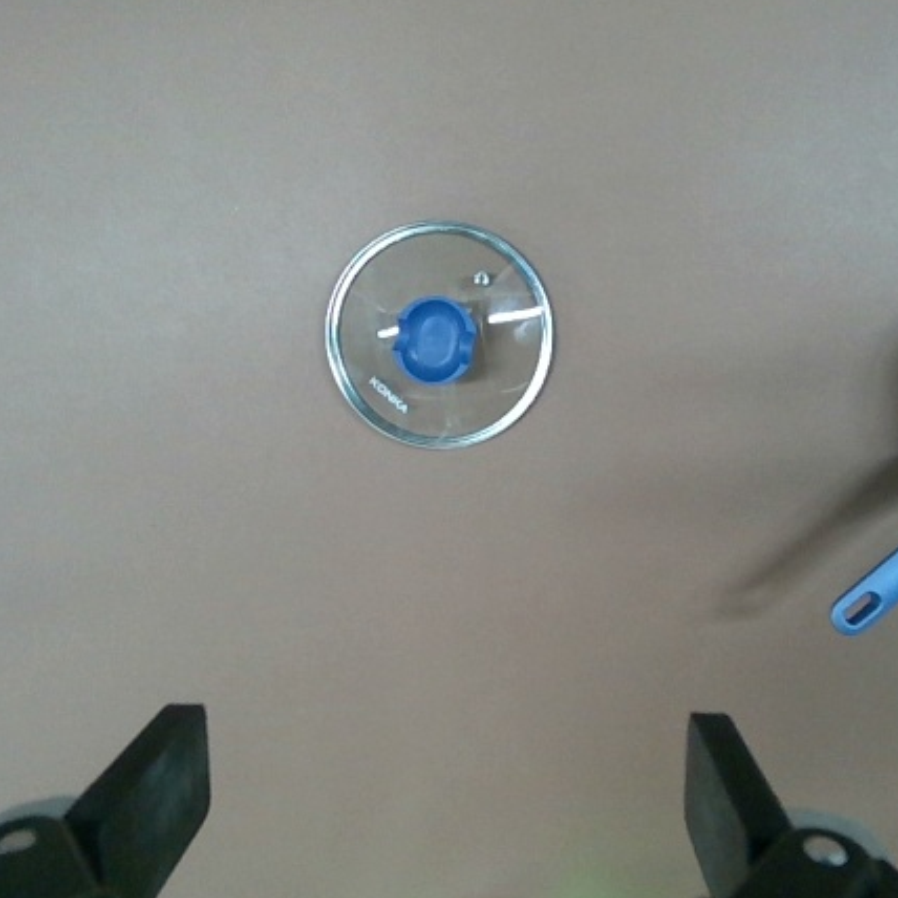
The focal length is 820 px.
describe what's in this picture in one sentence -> a round clear lid with a metal rim and a blue knob lies on a plain brownish surface, with the end of a blue handle poking in at the right and two dark gripper fingers at the bottom.
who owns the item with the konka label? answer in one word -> unknown
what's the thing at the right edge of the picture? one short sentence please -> it's the end of a blue handle with a slot-shaped hole in it.
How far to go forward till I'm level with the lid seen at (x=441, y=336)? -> Around 41.8 centimeters.
